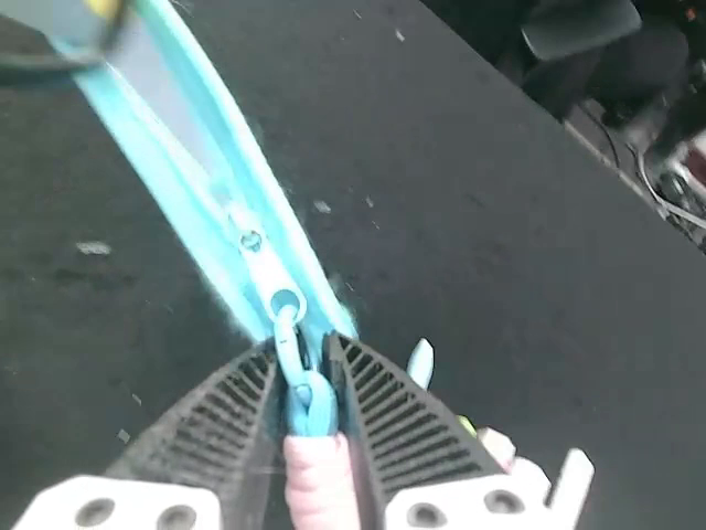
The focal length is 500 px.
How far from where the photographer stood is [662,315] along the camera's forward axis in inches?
14.76

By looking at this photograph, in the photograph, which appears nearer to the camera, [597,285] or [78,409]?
[78,409]

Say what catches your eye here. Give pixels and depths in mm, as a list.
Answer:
- zipper [189, 145]: 141 mm

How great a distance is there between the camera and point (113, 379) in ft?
0.90

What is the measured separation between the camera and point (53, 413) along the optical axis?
26.1 cm

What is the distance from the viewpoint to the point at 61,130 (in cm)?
32.2

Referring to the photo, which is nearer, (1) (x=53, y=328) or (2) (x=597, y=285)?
(1) (x=53, y=328)

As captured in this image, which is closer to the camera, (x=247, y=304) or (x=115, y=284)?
(x=247, y=304)

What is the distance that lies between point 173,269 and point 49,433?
0.11m

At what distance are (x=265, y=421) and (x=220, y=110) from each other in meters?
0.08

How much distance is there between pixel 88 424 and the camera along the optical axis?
264 millimetres

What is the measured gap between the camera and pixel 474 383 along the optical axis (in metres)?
0.32

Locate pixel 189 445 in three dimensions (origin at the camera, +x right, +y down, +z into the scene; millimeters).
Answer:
(-27, 32, 85)

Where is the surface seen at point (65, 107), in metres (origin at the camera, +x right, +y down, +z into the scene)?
(-0.184, -0.098, 0.328)

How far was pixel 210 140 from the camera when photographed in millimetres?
139

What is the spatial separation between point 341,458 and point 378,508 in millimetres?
50

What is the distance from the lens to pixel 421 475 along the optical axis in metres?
0.08

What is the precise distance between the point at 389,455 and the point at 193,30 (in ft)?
1.25
